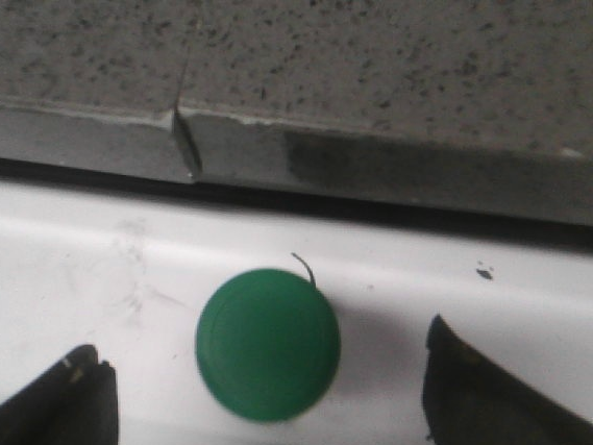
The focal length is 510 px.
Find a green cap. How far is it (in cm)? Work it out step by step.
Position in the image: (268, 344)
Endpoints: (234, 277), (302, 413)
Size in pixels = √((302 − 234)² + (413 − 277)²) = 152 px
Real size ≈ 3.9 cm
Depth = focal length × real size ÷ size in pixels = 510 × 3.9 ÷ 152 = 13.1 cm
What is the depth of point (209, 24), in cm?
14.2
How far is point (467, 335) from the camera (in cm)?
20.5
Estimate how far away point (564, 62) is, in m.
0.133
